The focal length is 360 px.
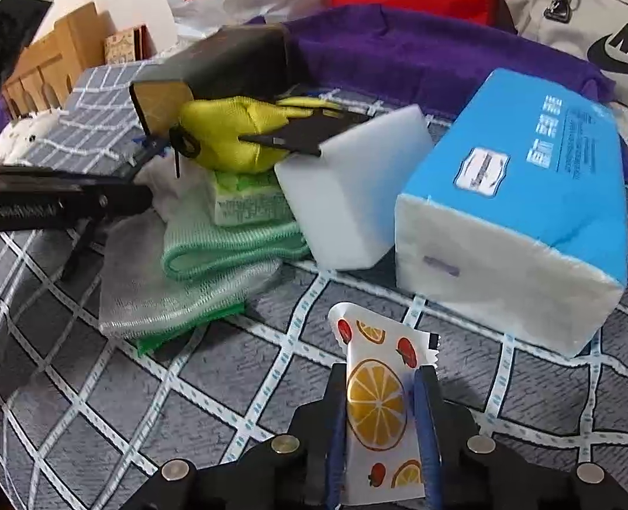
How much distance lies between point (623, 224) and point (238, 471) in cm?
14.6

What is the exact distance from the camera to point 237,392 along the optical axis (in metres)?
0.14

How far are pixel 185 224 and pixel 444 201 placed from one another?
123 millimetres

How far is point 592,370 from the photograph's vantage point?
110 millimetres

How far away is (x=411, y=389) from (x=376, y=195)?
72mm

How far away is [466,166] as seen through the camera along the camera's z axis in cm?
12.1

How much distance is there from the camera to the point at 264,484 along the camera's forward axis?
6.2 cm

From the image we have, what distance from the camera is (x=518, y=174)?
0.375ft

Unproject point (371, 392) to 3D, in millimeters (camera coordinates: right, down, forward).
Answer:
(16, 40, 98)

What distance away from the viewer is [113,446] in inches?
4.97

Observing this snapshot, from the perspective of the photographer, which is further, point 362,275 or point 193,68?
point 193,68

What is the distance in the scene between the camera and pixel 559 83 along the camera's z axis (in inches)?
11.45

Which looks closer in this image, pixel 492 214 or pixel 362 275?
pixel 492 214

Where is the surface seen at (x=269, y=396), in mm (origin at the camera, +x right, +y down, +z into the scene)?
(-19, 55, 135)

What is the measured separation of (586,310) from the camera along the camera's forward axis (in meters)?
0.10

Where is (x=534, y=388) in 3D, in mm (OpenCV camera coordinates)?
(85, 52, 114)

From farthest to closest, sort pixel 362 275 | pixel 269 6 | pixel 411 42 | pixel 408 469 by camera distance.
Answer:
pixel 269 6 > pixel 411 42 > pixel 362 275 > pixel 408 469

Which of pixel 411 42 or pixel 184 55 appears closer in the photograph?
pixel 184 55

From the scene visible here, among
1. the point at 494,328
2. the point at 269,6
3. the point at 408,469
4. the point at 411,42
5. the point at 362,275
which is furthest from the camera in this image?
the point at 269,6

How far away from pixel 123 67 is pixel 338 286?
480 millimetres

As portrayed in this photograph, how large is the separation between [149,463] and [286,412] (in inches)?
2.59

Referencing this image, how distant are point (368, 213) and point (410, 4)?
41.8 centimetres

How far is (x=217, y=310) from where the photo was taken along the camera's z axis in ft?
0.49
